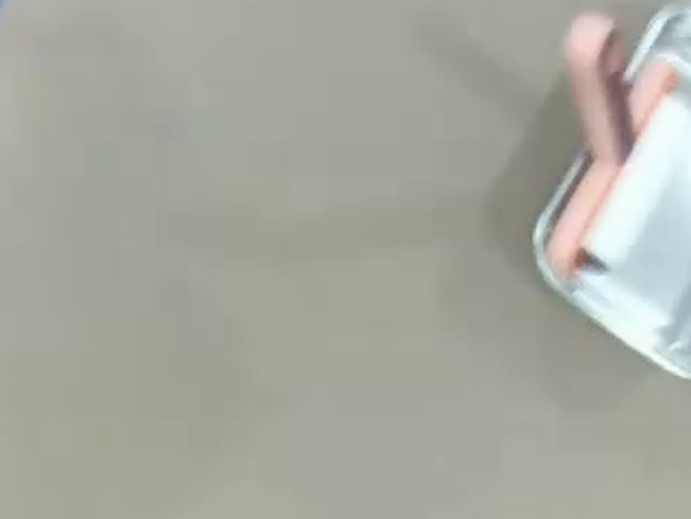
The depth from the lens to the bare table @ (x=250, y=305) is 442mm.
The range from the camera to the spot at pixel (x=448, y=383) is 437mm.
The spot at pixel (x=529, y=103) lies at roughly 447mm from the camera.
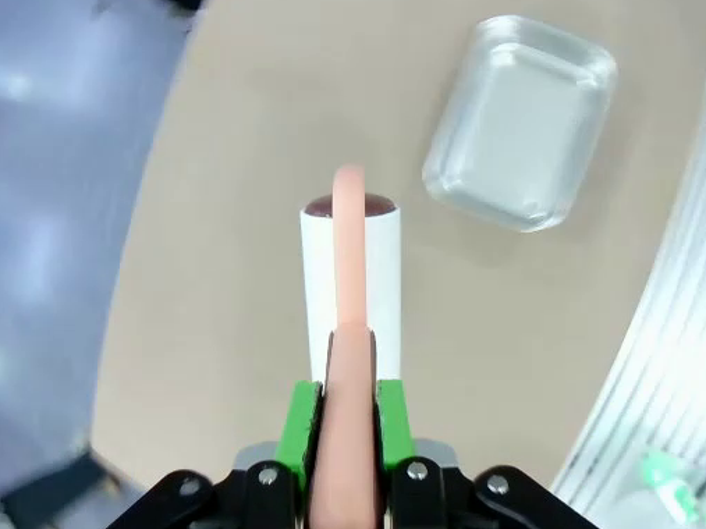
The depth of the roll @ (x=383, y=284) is 218mm.
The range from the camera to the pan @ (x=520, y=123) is 474mm.
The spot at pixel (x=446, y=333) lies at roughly 510mm from the camera.
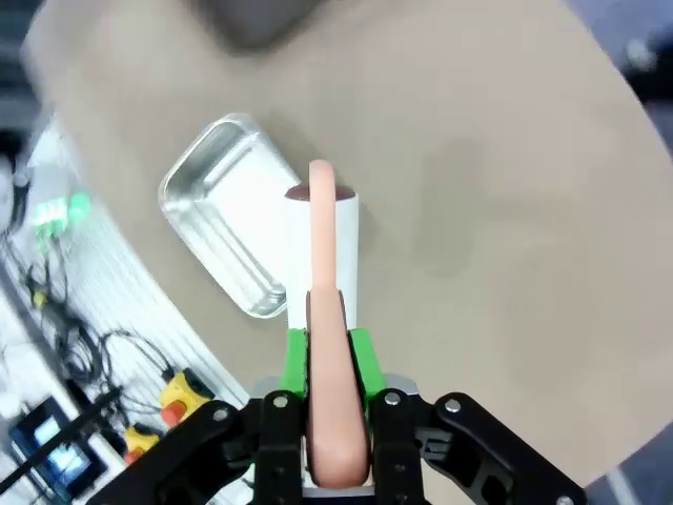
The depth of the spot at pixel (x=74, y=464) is 718mm.
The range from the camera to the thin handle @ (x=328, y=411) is 116mm.
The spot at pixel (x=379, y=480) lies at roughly 85mm from the camera.
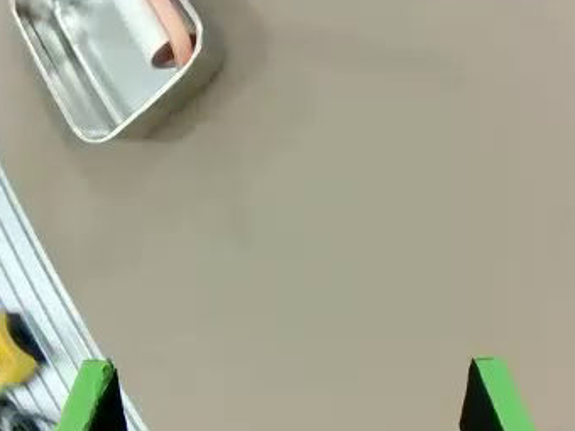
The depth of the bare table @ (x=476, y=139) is 402mm.
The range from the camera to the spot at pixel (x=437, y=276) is 410mm.
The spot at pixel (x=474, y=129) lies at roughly 403mm from the camera.
